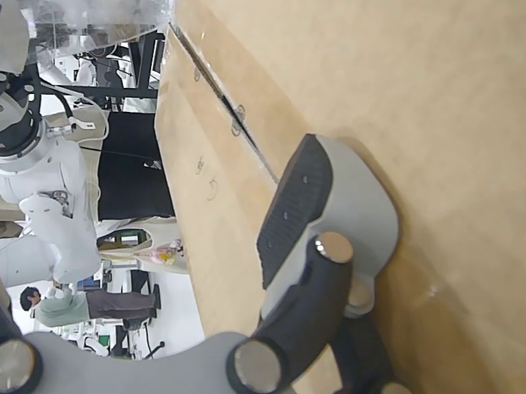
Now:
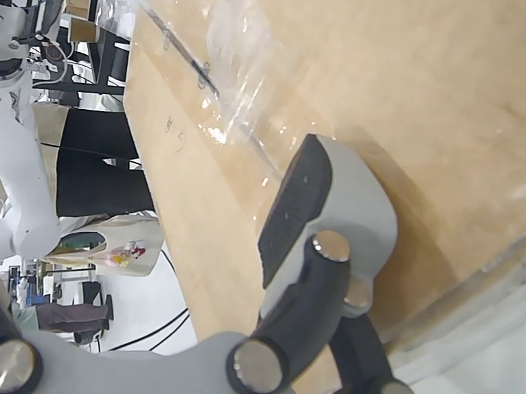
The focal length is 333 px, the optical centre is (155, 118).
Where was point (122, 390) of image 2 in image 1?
on the gripper
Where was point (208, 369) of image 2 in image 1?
on the gripper
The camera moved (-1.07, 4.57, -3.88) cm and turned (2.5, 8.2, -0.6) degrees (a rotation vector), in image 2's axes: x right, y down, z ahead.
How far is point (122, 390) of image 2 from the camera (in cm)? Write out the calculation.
Match in image 1: it moves with the camera, so can't triangulate
Depth: about 5.1 cm
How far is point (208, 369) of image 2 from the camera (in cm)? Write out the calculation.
Match in image 1: it moves with the camera, so can't triangulate
Depth: about 5.3 cm
